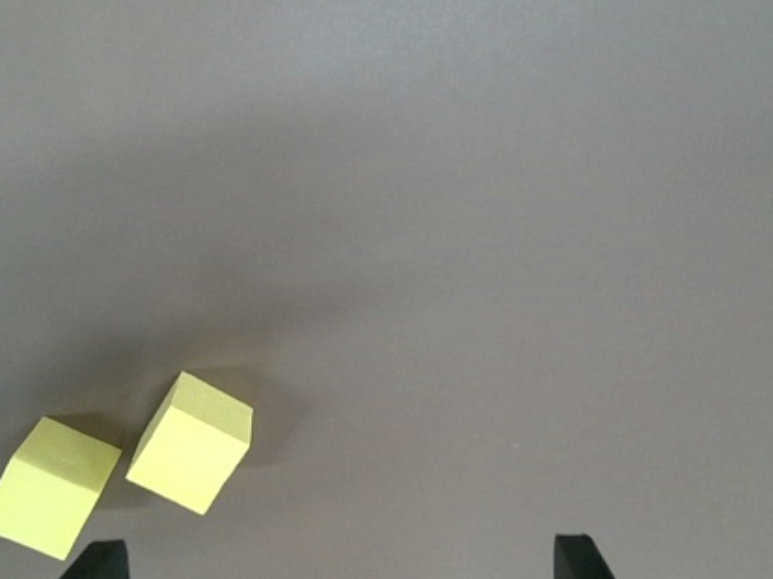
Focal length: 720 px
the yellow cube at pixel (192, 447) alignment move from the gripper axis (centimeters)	left by 11.8 and down by 8.4
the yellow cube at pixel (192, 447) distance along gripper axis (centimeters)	31.2
